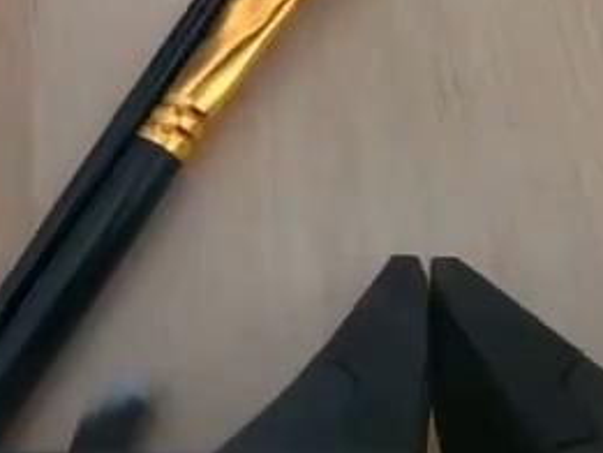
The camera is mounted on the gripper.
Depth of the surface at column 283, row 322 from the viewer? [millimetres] 106 mm
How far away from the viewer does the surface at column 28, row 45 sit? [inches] 5.0 in
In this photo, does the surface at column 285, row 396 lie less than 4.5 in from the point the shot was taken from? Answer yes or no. yes
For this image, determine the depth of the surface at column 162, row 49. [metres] 0.117 m
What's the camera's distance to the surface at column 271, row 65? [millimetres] 116 mm
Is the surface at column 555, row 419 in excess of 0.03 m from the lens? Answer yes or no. yes
